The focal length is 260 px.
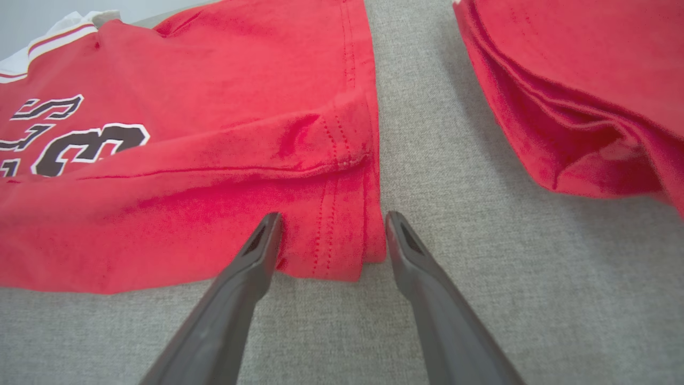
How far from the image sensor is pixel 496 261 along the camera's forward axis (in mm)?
103

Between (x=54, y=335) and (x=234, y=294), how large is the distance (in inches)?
5.13

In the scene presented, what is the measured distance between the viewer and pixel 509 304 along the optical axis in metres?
0.10

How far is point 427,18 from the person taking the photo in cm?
17.6

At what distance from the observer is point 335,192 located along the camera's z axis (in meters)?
0.11

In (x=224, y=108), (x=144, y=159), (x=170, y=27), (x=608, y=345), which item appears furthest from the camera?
(x=170, y=27)

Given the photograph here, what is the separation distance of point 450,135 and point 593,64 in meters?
0.06

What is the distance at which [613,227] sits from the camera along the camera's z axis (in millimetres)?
101

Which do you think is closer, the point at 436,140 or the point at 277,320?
the point at 277,320

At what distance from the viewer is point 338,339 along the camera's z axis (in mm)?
102

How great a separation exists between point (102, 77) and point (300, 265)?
0.767 feet

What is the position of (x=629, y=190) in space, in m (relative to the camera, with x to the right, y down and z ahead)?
(0.092, 0.000, 0.080)

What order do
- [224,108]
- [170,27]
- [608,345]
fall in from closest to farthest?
[608,345], [224,108], [170,27]

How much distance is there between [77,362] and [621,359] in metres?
0.22

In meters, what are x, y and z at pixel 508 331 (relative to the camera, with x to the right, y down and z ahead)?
(0.061, 0.052, 0.094)

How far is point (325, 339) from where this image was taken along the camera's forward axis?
0.10 meters

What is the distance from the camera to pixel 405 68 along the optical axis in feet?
0.50

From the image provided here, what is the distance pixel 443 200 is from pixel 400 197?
0.061 feet

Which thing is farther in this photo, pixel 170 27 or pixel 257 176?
pixel 170 27

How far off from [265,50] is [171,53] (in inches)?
2.82

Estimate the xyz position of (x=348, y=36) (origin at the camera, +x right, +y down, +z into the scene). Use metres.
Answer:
(0.004, -0.101, 0.169)

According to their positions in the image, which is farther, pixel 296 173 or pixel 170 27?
pixel 170 27

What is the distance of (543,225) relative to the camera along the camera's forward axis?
106mm
